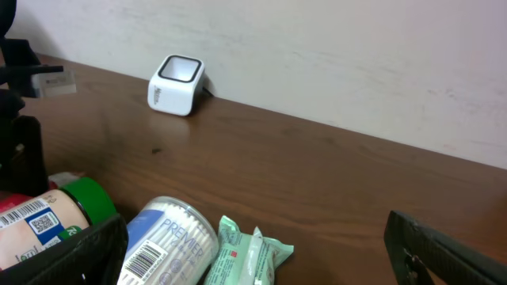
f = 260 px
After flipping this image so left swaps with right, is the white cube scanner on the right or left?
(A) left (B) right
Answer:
B
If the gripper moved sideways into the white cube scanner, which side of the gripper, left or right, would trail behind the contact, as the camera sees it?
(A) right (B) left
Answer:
A
